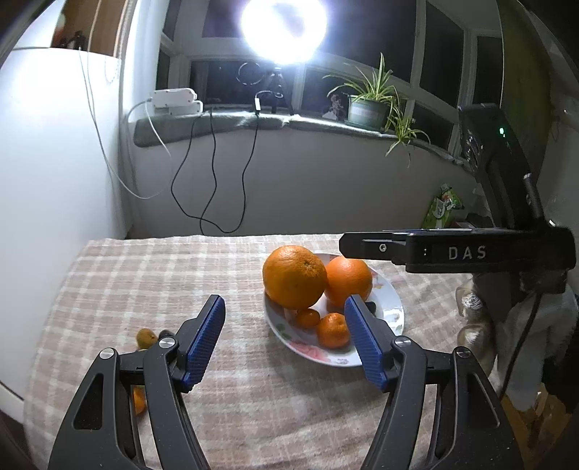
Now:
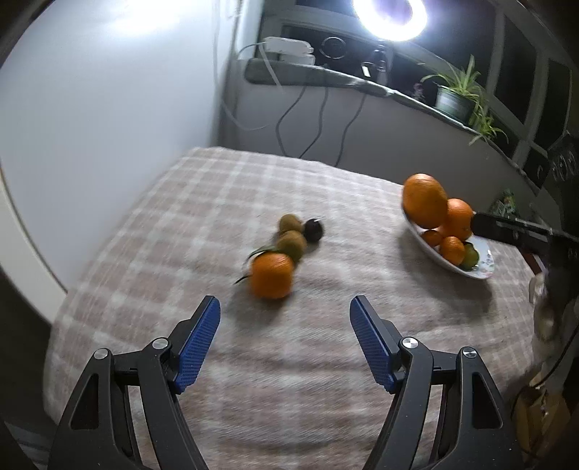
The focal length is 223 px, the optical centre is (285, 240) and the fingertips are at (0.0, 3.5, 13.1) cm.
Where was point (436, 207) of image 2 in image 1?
[299, 291]
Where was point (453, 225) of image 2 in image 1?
[337, 295]
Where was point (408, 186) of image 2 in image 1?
[265, 269]
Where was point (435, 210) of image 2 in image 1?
[297, 295]
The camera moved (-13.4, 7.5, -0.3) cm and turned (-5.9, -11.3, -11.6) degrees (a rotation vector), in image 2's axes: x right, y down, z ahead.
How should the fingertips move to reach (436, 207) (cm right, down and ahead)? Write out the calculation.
Match in image 1: (299, 291)
Lens distortion: too large to triangulate
Depth by eye ≈ 22.2 cm
Right of the camera ≈ 18.4 cm
Down from the camera ≈ -4.0 cm
Offset = (right, down, depth) - fingertips = (18.4, -4.0, 22.2) - (0.0, 3.5, 13.1) = (18.4, -7.5, 9.1) cm
Would the fingertips close on that exact spot? no
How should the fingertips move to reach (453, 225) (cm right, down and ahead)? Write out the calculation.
Match in image 1: (337, 295)
Lens distortion: too large to triangulate
Depth by eye ≈ 24.1 cm
Right of the camera ≈ 23.0 cm
Down from the camera ≈ -2.1 cm
Offset = (right, down, depth) - fingertips = (23.0, -2.1, 24.1) - (0.0, 3.5, 13.1) = (23.0, -5.6, 11.0) cm
Would the fingertips close on that exact spot? no
